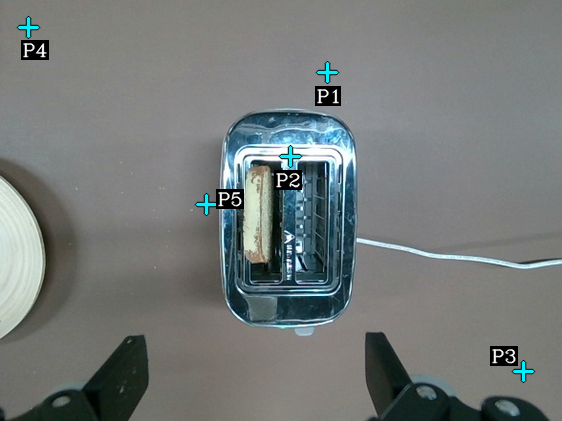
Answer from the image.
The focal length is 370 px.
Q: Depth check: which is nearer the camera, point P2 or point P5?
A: point P2
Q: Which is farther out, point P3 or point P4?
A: point P3
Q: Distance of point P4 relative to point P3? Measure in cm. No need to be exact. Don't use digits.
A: ninety-eight centimetres
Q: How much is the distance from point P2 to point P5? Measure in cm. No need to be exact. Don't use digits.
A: twenty-three centimetres
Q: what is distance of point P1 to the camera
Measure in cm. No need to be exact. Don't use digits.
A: fifty-eight centimetres
